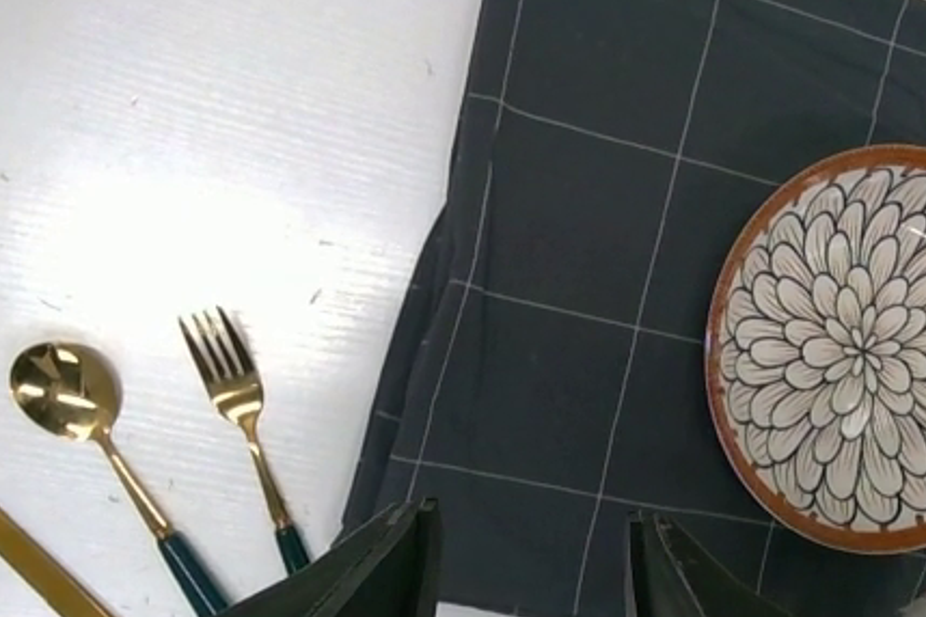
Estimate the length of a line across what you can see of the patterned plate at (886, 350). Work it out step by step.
Physical size ≈ 20.5 cm
Opposite edges: (884, 147), (884, 553)
Apparent size = 553 − 147 = 406 px
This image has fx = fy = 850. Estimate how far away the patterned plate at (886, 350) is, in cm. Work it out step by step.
Distance = focal length × physical size ÷ apparent size = 850 × 20.5 ÷ 406 = 42.9 cm
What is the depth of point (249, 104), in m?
0.384
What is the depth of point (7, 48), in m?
0.361
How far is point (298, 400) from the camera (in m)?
0.404
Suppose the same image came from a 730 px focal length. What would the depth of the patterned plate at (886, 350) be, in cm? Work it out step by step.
Distance = focal length × physical size ÷ apparent size = 730 × 20.5 ÷ 406 = 36.9 cm
